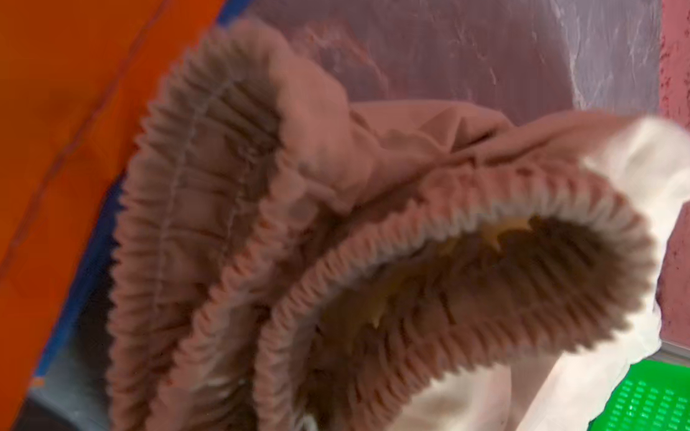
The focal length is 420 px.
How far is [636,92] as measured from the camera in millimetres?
350

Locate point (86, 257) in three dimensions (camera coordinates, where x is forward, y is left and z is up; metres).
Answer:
(0.072, 0.047, -0.007)

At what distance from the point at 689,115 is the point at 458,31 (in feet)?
1.26

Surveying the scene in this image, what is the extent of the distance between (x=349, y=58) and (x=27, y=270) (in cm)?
10.0

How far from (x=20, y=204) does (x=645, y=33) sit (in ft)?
1.29

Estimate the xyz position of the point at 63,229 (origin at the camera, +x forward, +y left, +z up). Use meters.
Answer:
(0.068, 0.049, -0.002)

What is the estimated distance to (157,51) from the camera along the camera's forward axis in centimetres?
7.9

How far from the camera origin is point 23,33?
60 millimetres

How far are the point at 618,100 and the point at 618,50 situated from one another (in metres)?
0.04

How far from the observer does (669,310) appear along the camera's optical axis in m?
0.69

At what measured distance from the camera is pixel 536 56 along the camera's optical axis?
22.0 cm

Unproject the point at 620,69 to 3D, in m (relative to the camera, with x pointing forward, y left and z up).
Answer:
(0.313, -0.181, 0.088)

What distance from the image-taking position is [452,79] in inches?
6.79

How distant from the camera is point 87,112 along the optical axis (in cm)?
7.0

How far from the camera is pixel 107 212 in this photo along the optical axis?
7.5 cm

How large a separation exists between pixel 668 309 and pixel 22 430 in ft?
2.73

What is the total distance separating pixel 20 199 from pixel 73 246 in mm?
11

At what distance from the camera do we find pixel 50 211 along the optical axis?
6.6 centimetres
